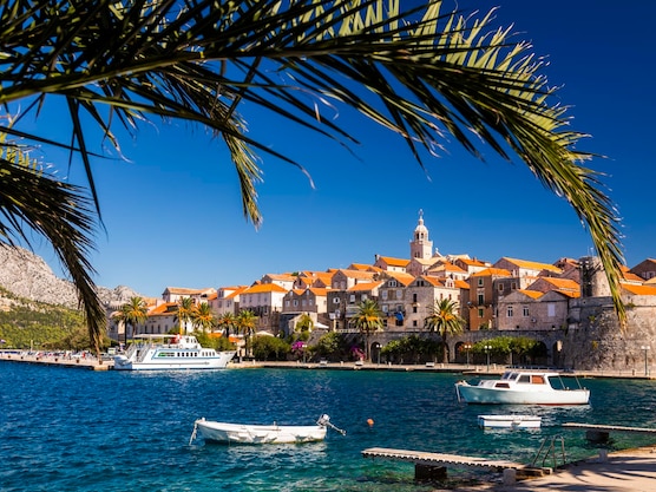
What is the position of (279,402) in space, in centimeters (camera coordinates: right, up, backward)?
(-294, -942, -4322)

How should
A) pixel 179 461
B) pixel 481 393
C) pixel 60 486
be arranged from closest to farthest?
pixel 60 486 < pixel 179 461 < pixel 481 393

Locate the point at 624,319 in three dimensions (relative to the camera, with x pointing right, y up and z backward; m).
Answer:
(1.99, -0.49, -4.78)

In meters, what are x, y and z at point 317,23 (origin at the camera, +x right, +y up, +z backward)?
(-0.04, 0.81, -2.61)

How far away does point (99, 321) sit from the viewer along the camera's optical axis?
5572 millimetres

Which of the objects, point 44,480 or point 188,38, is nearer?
point 188,38

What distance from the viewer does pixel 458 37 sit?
2998 millimetres

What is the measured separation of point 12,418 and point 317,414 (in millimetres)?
15135

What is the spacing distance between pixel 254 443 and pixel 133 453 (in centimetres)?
413

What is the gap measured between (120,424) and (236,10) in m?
33.3

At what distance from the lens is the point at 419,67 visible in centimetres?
256

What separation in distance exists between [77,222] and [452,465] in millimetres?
12831

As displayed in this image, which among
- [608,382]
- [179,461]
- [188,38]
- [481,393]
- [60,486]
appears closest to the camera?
[188,38]

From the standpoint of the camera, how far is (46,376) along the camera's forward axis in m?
72.0

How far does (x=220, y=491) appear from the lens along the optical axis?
18318 millimetres

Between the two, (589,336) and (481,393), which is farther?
(589,336)

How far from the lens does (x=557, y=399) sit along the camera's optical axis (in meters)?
39.9

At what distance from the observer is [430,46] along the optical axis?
8.85 feet

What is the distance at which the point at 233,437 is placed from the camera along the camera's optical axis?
25691 millimetres

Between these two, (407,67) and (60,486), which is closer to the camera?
(407,67)

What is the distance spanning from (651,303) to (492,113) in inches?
2583

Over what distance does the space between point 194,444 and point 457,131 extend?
84.0 feet

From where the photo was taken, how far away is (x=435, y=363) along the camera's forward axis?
76.5 meters
